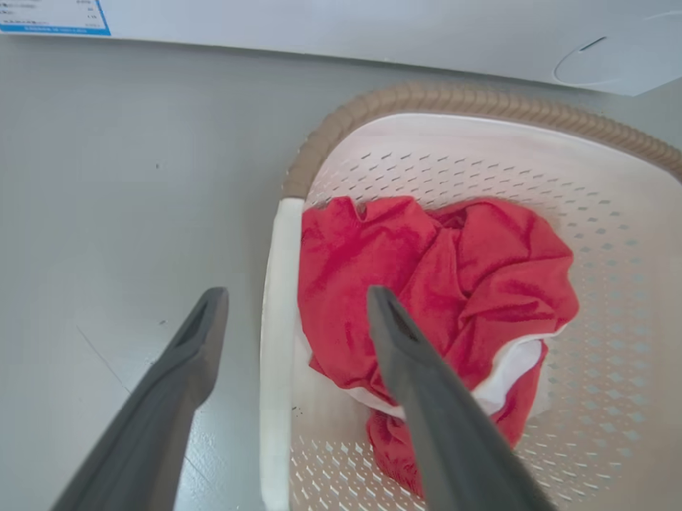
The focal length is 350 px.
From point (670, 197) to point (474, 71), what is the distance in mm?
173

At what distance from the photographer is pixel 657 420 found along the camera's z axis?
250 mm

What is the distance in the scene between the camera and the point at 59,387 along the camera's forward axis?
0.734ft

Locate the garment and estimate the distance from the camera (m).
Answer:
(454,264), 0.251 m

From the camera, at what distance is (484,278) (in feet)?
0.810

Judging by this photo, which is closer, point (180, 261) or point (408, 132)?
point (408, 132)

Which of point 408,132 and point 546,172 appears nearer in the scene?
point 408,132

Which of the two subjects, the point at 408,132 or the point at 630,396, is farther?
the point at 630,396

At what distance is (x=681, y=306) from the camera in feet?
0.812

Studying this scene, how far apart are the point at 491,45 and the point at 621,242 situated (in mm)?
175

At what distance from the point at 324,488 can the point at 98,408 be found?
0.167 meters

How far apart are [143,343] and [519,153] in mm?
282

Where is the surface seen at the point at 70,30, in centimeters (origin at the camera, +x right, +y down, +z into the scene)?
(-18.3, -15.4, 20.8)

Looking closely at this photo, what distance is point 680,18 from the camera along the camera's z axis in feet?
0.815

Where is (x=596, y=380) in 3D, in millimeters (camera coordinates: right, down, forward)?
(195, 96, 286)

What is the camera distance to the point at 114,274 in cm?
23.9

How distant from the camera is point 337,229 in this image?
0.852 feet

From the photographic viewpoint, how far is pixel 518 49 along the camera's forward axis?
0.280 m

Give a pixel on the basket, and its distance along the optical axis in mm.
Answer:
(490,100), 161 mm
